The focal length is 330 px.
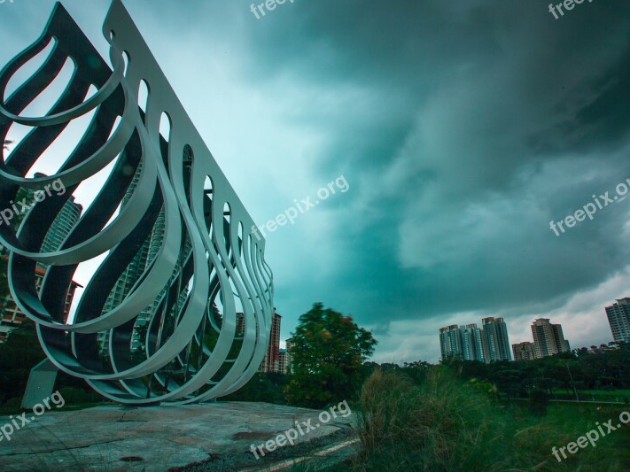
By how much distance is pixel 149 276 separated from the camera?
20.8 feet

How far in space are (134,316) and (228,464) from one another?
461cm

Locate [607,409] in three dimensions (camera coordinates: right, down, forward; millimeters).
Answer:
(10328, 6139, 11583)

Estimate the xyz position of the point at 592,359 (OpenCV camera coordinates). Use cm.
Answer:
(1897, 850, 2245)

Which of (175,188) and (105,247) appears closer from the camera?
(105,247)

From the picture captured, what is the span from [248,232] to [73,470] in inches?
458

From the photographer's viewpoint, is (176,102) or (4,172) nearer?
(4,172)

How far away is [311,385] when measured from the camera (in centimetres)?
1222

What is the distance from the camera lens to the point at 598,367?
21860 mm

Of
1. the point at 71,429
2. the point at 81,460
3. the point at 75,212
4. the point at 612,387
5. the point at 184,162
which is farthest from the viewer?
the point at 612,387

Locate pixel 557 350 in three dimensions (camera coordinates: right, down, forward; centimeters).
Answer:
(2477, 1167, 3355)

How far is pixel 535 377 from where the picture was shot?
21.7 m

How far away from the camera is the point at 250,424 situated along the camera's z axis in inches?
215

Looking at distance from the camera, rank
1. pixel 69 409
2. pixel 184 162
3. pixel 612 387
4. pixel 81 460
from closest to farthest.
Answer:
pixel 81 460
pixel 69 409
pixel 184 162
pixel 612 387

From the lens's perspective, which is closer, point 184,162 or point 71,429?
point 71,429

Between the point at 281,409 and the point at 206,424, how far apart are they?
4.12 m

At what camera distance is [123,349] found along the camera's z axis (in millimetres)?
8134

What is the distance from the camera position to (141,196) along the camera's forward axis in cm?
646

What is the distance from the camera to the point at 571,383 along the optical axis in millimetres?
22789

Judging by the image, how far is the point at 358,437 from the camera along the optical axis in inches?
117

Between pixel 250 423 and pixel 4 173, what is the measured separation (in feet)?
21.1

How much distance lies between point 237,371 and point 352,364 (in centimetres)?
474

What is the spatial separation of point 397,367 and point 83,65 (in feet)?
29.5
